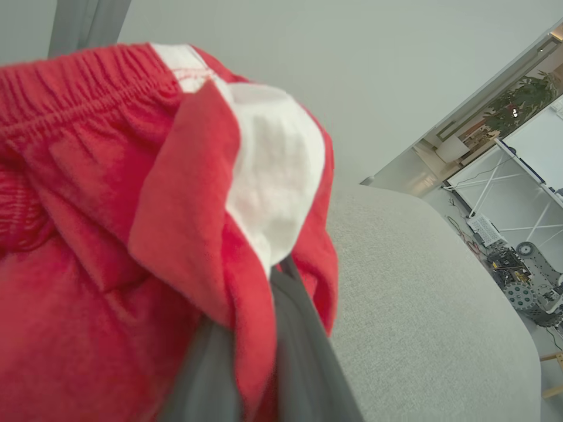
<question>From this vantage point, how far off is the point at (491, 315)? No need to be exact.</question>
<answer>The point at (491, 315) sits 0.5 m from the camera.</answer>
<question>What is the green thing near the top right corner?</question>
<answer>It is a leafy plant.</answer>
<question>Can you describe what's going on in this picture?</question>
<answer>A gripper is holding up a piece of red fabric with white parts, very close to the camera. Behind it is a pale, rounded surface, with a plain wall beyond. On the right, the room continues with a white structure, some wheeled equipment and a green plant.</answer>
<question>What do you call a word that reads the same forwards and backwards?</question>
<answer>It is called a palindrome.</answer>
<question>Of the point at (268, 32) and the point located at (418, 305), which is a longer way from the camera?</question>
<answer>In this photo, of the point at (268, 32) and the point located at (418, 305), the more distant one is the point at (268, 32).</answer>
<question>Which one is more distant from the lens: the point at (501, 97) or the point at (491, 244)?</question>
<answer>Comparing how far the point at (501, 97) and the point at (491, 244) are from the camera, the farther is the point at (501, 97).</answer>
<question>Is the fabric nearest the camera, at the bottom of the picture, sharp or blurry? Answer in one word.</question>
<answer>Blurry</answer>
